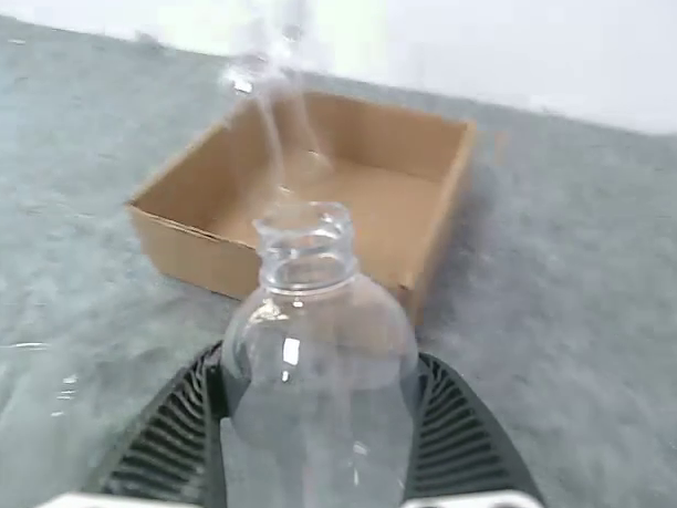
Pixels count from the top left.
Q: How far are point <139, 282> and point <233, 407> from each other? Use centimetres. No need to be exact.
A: 22 centimeters.
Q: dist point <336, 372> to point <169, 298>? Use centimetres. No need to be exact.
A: 21 centimeters.
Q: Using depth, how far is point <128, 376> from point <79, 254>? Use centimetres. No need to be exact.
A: 11 centimeters.
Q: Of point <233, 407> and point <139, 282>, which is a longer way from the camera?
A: Point <139, 282>.
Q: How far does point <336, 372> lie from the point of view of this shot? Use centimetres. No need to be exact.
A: 10 centimeters.
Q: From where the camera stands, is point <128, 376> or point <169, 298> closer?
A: Point <128, 376>.
